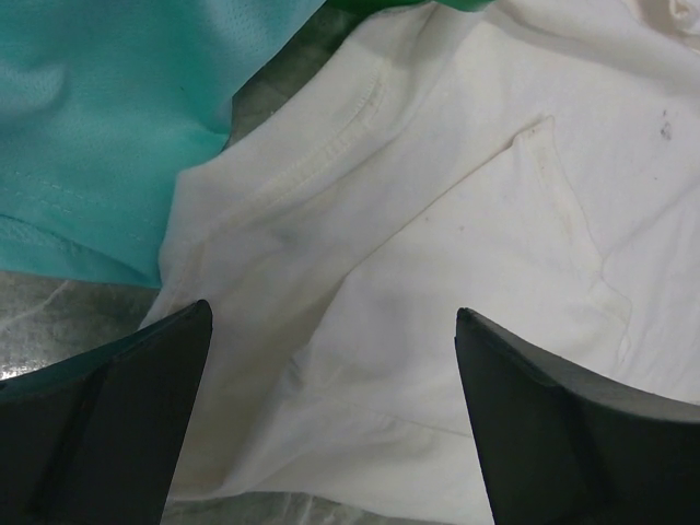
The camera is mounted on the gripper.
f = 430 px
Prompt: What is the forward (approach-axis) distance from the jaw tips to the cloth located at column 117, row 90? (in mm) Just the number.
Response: 43

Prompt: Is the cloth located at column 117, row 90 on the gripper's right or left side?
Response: left

